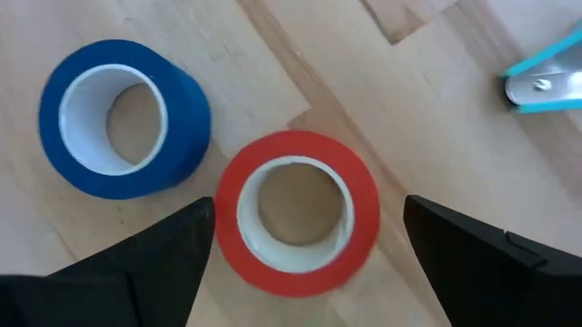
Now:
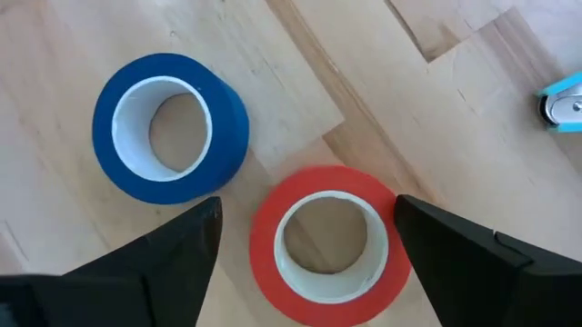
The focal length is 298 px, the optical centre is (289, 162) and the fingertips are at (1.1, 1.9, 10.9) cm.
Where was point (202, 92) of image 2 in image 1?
[155, 80]
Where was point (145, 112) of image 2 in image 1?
[98, 103]
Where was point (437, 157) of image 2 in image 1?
[405, 143]
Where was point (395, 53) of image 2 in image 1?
[358, 36]
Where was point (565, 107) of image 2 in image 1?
[525, 87]
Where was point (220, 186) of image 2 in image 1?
[183, 179]
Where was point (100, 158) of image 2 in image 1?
[49, 153]
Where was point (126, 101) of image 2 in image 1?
[75, 91]
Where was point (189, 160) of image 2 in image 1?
[145, 152]
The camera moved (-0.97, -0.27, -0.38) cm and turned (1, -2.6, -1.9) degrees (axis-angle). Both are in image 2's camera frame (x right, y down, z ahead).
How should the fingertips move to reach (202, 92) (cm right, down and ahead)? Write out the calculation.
Same point in image 1: (155, 80)
Lens distortion: small
Without the rotation = (155, 80) rotated by (-1, 2.6, 1.9) degrees = (174, 83)
Parallax in x = 174 - 202 = -28 px
Pixels from centre = 174 - 289 = -115 px
Depth = (focal length * move right - pixels from centre * move ahead) / parallax = (298 * (-0.97) - (-115) * (-0.38)) / (-28) = (-289.06 - 43.7) / (-28) = -332.76 / (-28) = 11.9 cm
Right of the camera = (x - centre x) * depth / focal length = (202 - 289) * 11.9 / 298 = -3.5 cm
Down from the camera = (y - centre y) * depth / focal length = (92 - 162) * 11.9 / 298 = -2.8 cm
Offset = (right, down, depth) - fingertips = (-3.5, -2.8, 11.9) - (1.1, 1.9, 10.9) = (-4.6, -4.7, 1.0) cm
Between the fingers? no
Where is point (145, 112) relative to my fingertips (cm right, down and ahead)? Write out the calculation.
Same point in image 1: (98, 103)
Lens distortion: small
Without the rotation = (98, 103) rotated by (-1, 2.6, 1.9) degrees = (119, 104)
Parallax in x = 119 - 145 = -26 px
Pixels from centre = 119 - 289 = -170 px
Depth = (focal length * move right - pixels from centre * move ahead) / parallax = (298 * (-0.97) - (-170) * (-0.38)) / (-26) = (-289.06 - 64.6) / (-26) = -353.66 / (-26) = 13.6 cm
Right of the camera = (x - centre x) * depth / focal length = (145 - 289) * 13.6 / 298 = -6.6 cm
Down from the camera = (y - centre y) * depth / focal length = (112 - 162) * 13.6 / 298 = -2.3 cm
Offset = (right, down, depth) - fingertips = (-6.6, -2.3, 13.6) - (1.1, 1.9, 10.9) = (-7.7, -4.2, 2.7) cm
Between the fingers? no
